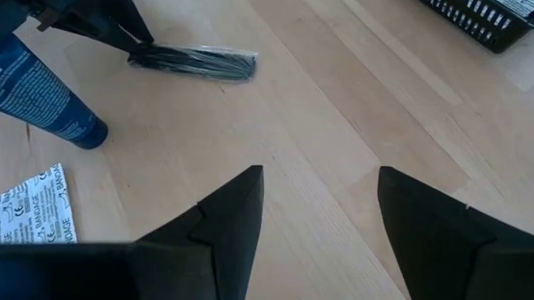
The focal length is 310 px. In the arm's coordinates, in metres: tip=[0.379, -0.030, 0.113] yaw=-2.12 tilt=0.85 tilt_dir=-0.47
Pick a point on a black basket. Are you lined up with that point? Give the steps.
Black basket: at (495, 26)
Where the gripper would land if lowered straight down: (325, 237)
Error right in the picture ~ 0.149 m
Error up in the picture ~ 0.161 m
Picture right, in the arm's axes = (cos(yaw), sin(yaw)) = (cos(-2.12), sin(-2.12)) = (-0.522, -0.853)
Picture up, in the arm's axes = (-sin(yaw), cos(yaw)) = (0.853, -0.522)
Move = error right * picture right + error up * picture up = 0.149 * (-0.522, -0.853) + 0.161 * (0.853, -0.522) = (0.060, -0.211) m
New position = tip + move = (0.379, -0.030) + (0.060, -0.211) = (0.439, -0.241) m
Distance to move = sqrt(0.060**2 + (-0.211)**2) = 0.219 m
Lined up (within 0.02 m)? 0.219 >= 0.02, so no
